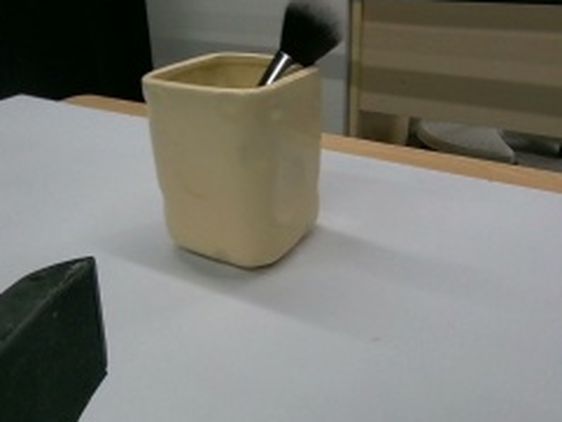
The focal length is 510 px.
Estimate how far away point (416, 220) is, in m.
0.359
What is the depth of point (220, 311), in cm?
27.6
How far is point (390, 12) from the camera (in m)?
1.411
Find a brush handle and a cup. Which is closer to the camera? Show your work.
Brush handle: at (283, 64), depth ~ 28.6 cm
Cup: at (234, 129), depth ~ 25.4 cm
Comparison: 25.4 < 28.6
Closer: cup
